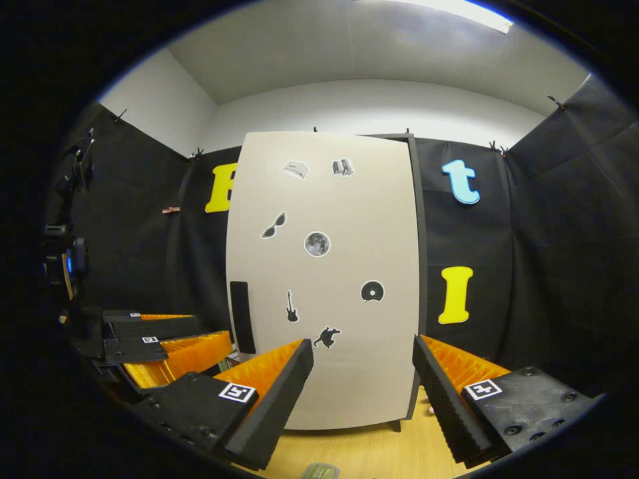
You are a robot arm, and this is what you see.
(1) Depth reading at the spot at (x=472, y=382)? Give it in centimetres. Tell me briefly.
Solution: Around 6 centimetres.
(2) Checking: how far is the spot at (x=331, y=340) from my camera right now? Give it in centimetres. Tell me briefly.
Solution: Roughly 38 centimetres.
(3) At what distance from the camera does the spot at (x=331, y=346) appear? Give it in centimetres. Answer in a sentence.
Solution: The camera is 37 centimetres from the spot at (x=331, y=346).
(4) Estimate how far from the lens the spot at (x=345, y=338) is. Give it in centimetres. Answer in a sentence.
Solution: That's 37 centimetres.
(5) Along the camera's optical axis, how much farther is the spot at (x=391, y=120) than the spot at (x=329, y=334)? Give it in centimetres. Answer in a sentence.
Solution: It's 85 centimetres deeper.
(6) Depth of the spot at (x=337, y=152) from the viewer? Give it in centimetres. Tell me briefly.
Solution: Estimated at 43 centimetres.
